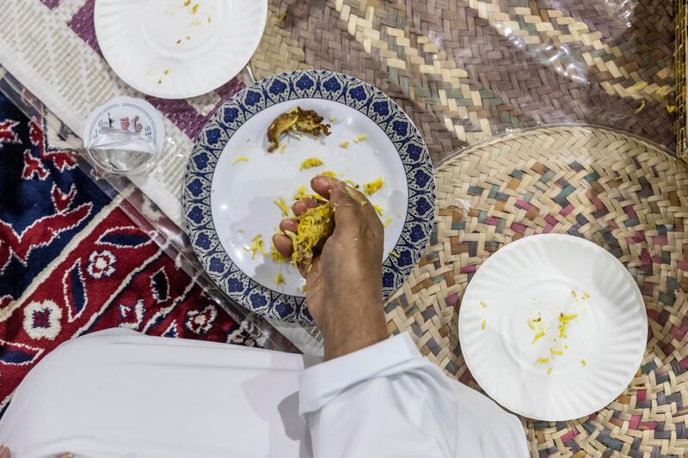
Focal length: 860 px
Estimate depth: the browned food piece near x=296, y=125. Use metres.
0.853 metres.
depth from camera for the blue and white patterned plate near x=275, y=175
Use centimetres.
86.6 centimetres.
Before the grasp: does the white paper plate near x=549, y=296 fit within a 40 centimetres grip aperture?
Yes.
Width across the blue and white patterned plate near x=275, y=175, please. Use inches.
9.8 inches.
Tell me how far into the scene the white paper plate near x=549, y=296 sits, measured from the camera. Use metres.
0.850 metres.
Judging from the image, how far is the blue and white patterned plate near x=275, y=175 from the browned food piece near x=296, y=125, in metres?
0.056 metres.
